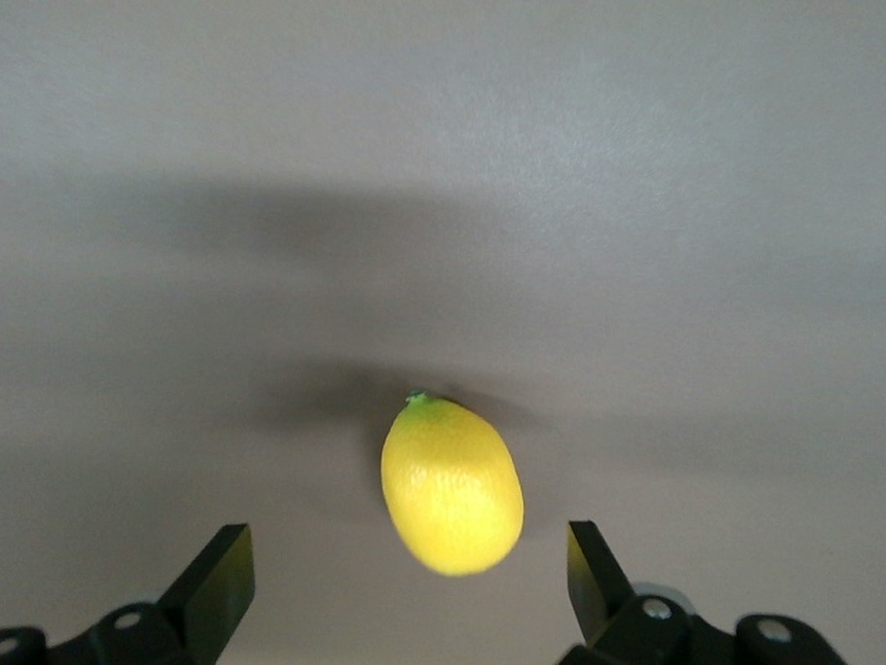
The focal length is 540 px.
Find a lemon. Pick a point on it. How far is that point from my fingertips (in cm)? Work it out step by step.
Where the fingertips would meet: at (411, 529), depth: about 16.4 cm
Lemon: at (453, 485), depth: about 23.3 cm
Ahead = object depth - fingertip depth = 23.3 - 16.4 = 6.9 cm
Right of the fingertips: about 1.4 cm
Down from the fingertips: about 0.6 cm
Distance = sqrt(ahead^2 + right^2 + down^2) = sqrt(6.9^2 + 1.4^2 + 0.6^2) = 7.1 cm
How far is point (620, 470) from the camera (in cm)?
29.5
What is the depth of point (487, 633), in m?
0.322
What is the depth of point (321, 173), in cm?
25.0
